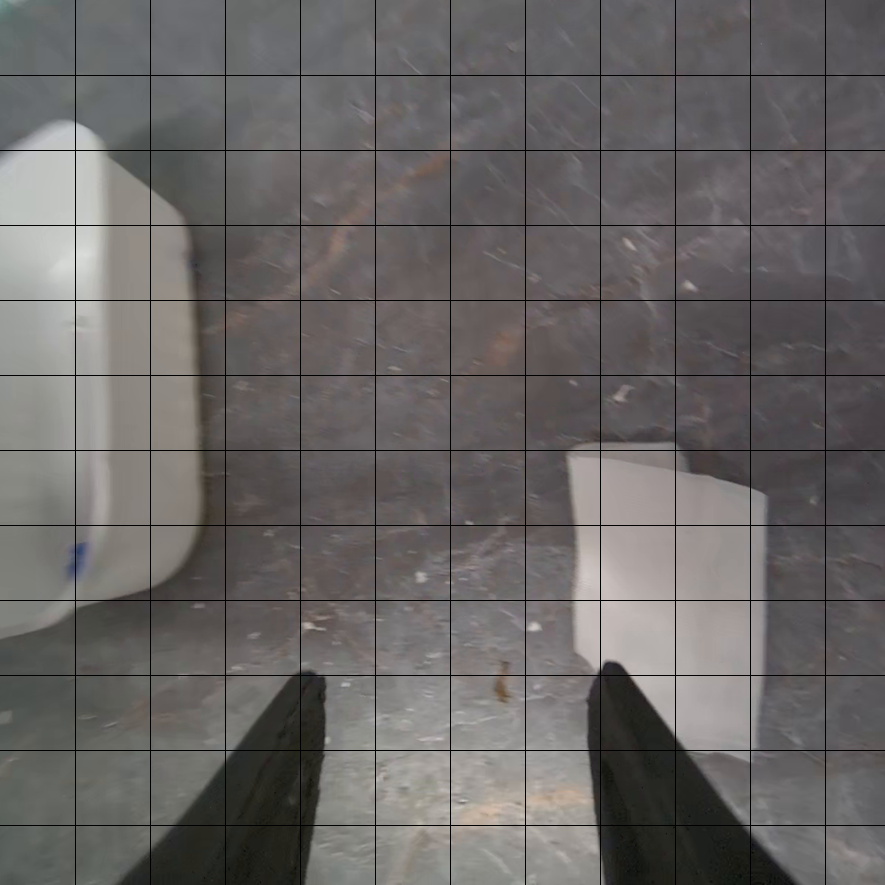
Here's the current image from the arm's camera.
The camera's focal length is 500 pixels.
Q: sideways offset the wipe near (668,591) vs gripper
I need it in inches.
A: 3.2 inches to the right.
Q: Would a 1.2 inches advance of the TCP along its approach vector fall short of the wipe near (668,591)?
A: Yes.
